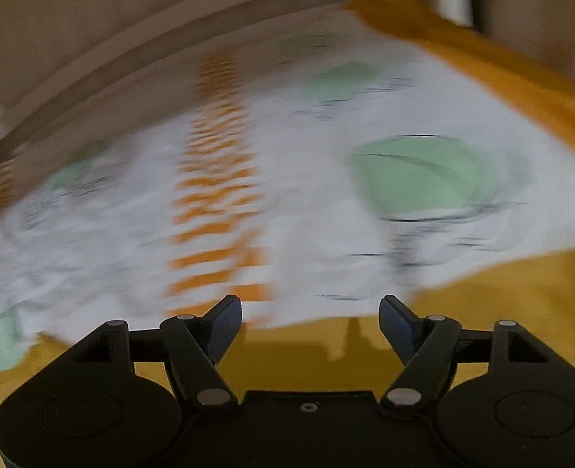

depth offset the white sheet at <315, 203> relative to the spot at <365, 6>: -0.333 m
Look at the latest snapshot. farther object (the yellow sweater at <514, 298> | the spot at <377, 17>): The spot at <377, 17>
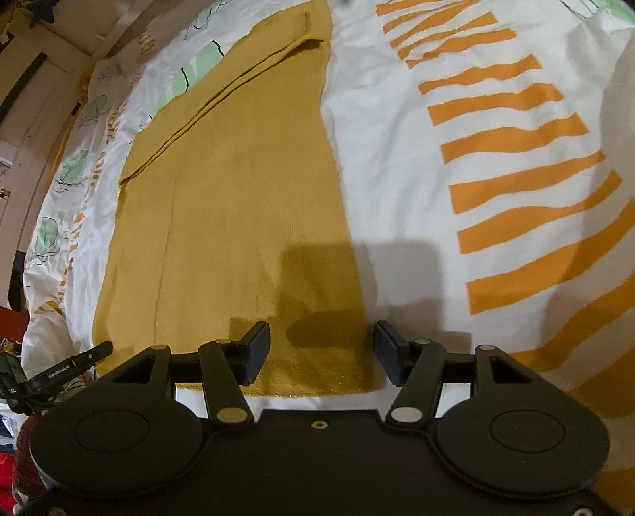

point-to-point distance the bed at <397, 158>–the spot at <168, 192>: 0.254 m
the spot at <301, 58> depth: 0.246 m
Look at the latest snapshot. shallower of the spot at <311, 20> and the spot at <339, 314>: The spot at <339, 314>
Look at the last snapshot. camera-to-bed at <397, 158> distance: 0.164 m
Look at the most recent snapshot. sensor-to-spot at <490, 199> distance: 0.129 m
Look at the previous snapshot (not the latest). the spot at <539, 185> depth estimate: 0.204 m
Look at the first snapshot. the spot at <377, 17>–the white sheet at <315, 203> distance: 0.565 m
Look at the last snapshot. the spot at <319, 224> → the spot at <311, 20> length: 0.277 m
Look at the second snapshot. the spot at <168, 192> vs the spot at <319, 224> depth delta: 0.123 m
